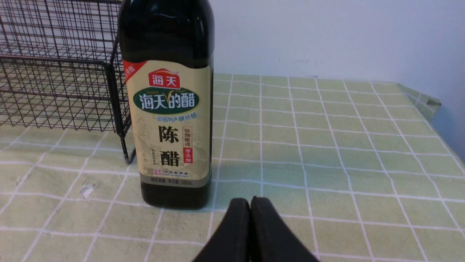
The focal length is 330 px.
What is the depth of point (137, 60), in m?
0.221
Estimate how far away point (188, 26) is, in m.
0.210
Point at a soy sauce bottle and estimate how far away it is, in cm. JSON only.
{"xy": [165, 26], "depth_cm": 20.8}
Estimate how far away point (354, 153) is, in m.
0.407
